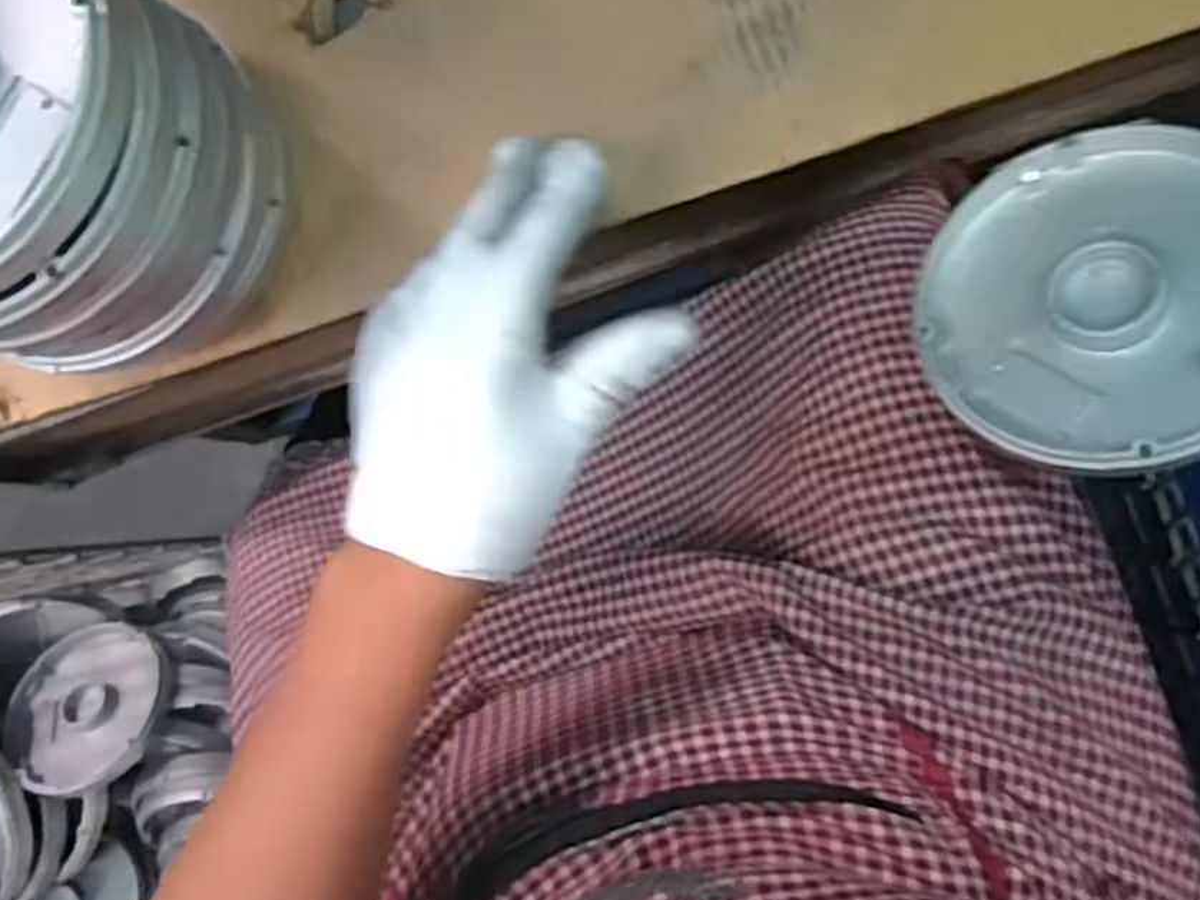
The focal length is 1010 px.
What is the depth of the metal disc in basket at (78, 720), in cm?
83.1
